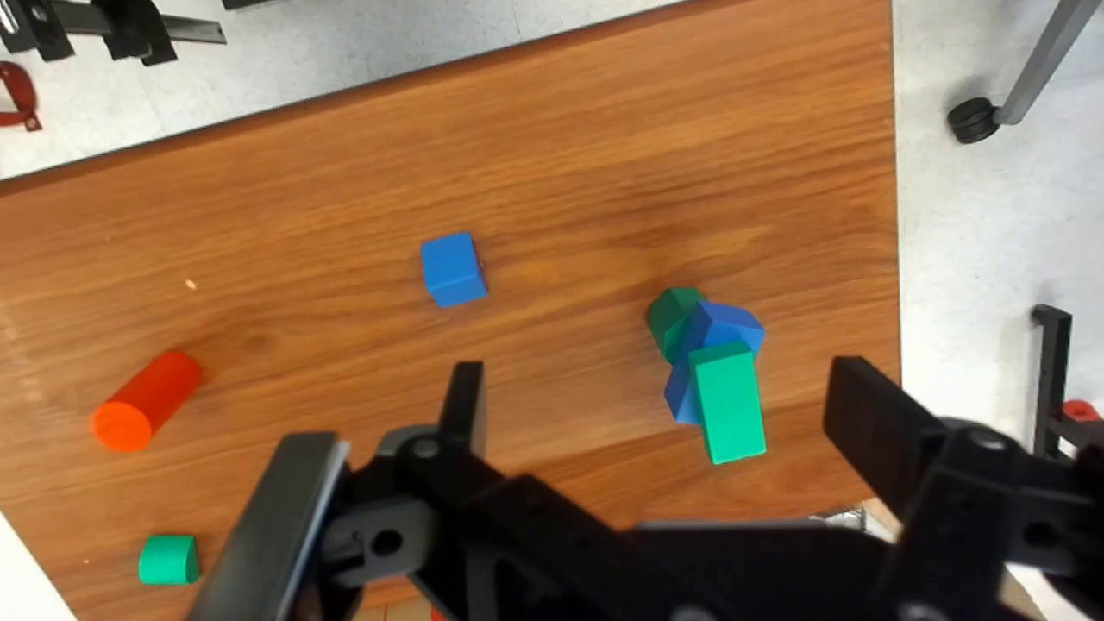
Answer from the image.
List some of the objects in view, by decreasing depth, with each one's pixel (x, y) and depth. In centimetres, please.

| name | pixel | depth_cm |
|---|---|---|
| green cylinder | [164, 560] | 41.3 |
| dark green block | [667, 316] | 36.3 |
| blue block | [451, 269] | 35.4 |
| blue block | [680, 394] | 33.6 |
| red cylinder | [128, 421] | 32.6 |
| blue block | [708, 324] | 32.4 |
| green rectangular block | [724, 376] | 31.1 |

